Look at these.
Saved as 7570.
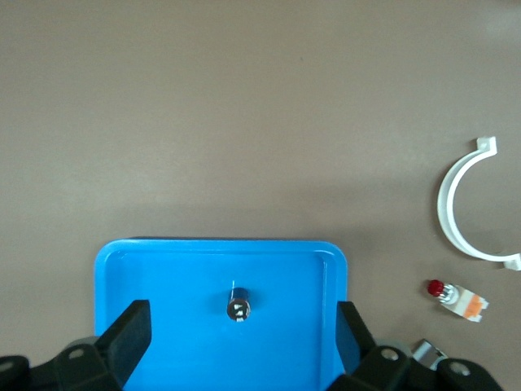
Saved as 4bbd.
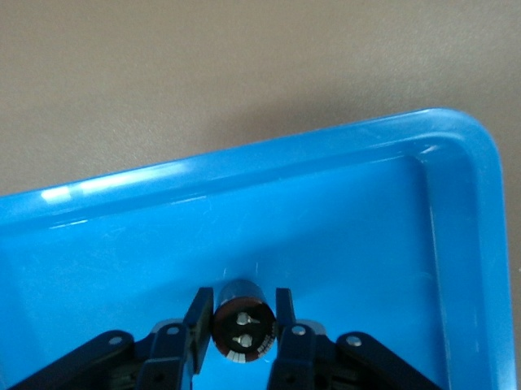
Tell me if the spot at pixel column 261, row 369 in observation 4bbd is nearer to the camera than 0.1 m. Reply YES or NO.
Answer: NO
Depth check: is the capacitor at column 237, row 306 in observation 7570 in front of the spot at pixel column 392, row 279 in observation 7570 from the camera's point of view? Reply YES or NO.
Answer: YES
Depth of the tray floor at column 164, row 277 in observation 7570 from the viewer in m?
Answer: 0.440
